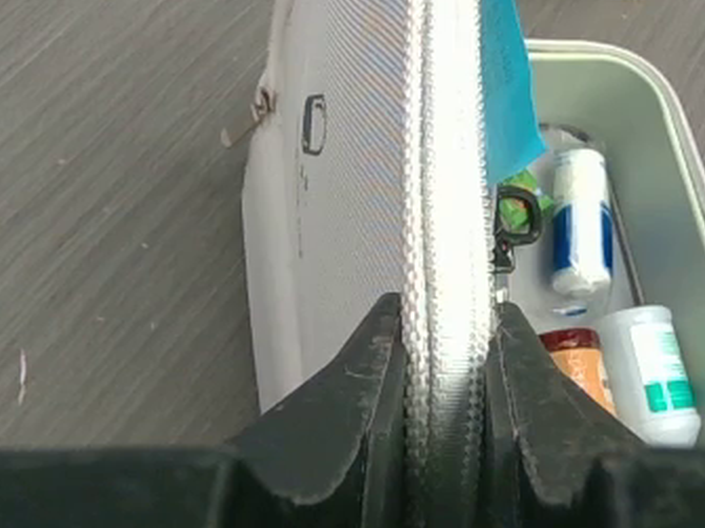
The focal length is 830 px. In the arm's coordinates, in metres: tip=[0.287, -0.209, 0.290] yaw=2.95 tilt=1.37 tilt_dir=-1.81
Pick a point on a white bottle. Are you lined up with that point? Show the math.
White bottle: at (642, 354)
Where the gripper would land, going straight down: (439, 314)
Error right in the image ≈ 0.157 m
Error up in the image ≈ 0.078 m (as if seen from straight overhead; perspective puts the point's pixel below the landing spot)
Image right, in the arm's axes = (cos(yaw), sin(yaw)) = (cos(2.95), sin(2.95)) = (-0.982, 0.190)
Image up, in the arm's axes = (-sin(yaw), cos(yaw)) = (-0.190, -0.982)
Move = error right * image right + error up * image up = 0.157 * (-0.982, 0.190) + 0.078 * (-0.190, -0.982) = (-0.169, -0.047) m
Goal = tip + move = (0.287, -0.209) + (-0.169, -0.047) = (0.118, -0.256) m
Length of the move = sqrt((-0.169)^2 + (-0.047)^2) = 0.175 m
Lined up (within 0.02 m)? 0.175 >= 0.02, so no
